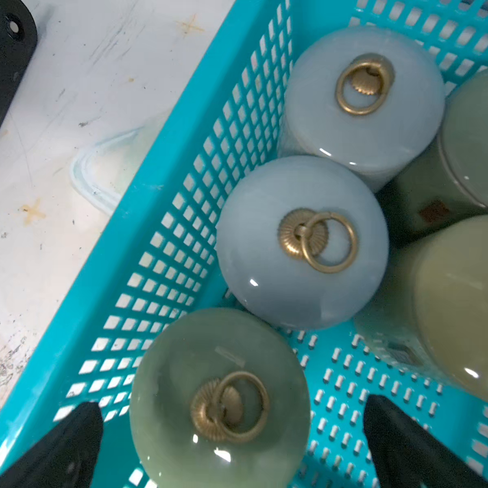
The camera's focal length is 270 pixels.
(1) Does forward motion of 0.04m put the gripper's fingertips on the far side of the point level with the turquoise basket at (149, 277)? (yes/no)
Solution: no
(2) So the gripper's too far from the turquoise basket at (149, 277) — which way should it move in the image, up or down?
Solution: up
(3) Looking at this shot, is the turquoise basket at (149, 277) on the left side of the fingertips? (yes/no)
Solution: yes
